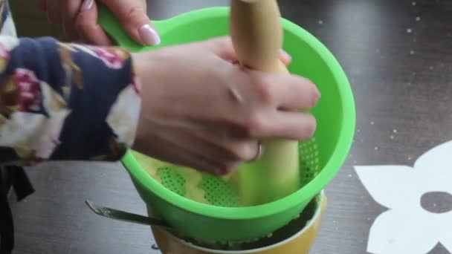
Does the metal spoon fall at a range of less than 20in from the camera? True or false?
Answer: False
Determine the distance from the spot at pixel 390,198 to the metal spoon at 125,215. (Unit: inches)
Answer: ~11.2in
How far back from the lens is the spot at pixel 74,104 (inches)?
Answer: ~21.7in
